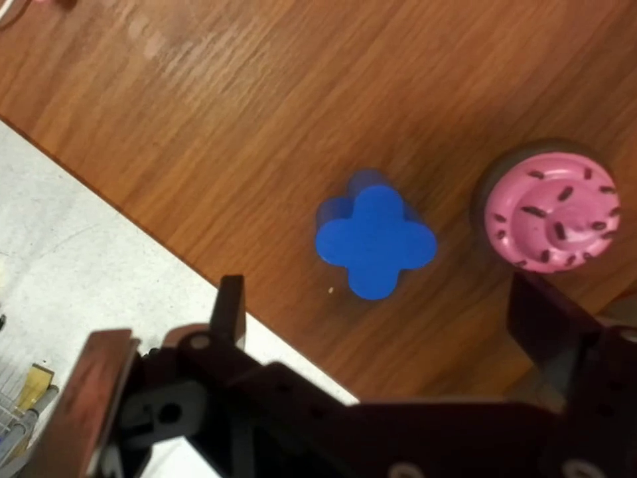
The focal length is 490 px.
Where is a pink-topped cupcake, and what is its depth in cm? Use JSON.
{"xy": [554, 212], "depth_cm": 15.9}
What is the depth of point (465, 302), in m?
0.22
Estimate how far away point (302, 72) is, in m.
0.20
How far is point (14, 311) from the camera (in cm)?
106.5
